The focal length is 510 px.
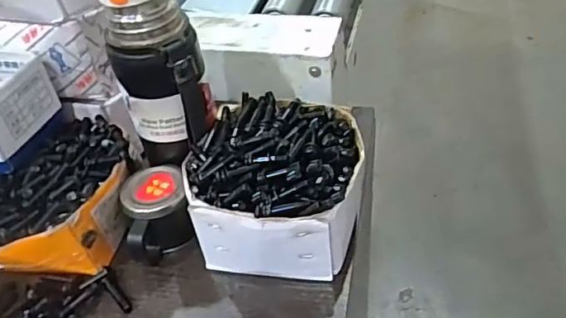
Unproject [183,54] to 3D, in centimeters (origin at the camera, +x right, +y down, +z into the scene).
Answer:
(-8.1, -8.6, 42.8)

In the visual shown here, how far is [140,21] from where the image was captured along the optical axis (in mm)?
429

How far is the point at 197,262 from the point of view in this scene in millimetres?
478

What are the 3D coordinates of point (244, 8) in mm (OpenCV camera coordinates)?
(-55, -224, 763)

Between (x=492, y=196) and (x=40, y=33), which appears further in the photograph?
(x=492, y=196)

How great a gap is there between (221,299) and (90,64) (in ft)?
0.835

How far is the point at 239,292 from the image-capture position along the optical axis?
446 millimetres

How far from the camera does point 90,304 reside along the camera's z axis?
18.10 inches

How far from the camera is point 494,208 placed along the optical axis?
124.5 cm

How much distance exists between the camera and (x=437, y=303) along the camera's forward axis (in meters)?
1.128

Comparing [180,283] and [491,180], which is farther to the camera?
[491,180]

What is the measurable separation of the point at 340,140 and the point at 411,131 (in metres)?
1.067

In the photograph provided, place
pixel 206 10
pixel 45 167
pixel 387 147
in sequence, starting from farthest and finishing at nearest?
pixel 387 147
pixel 206 10
pixel 45 167

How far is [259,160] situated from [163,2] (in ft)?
0.497

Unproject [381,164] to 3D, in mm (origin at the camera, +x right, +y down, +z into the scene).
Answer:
(311, 18, 1578)

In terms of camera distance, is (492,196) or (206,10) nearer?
(206,10)

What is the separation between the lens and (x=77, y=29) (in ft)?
1.570

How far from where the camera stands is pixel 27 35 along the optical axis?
19.26 inches

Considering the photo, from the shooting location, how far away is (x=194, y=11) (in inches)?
29.14

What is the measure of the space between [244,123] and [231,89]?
0.639 ft

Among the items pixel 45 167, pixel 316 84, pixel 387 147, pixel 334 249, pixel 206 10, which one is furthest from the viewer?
pixel 387 147

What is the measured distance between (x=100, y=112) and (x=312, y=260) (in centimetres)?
26.6

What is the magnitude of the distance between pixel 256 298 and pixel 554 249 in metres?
0.978
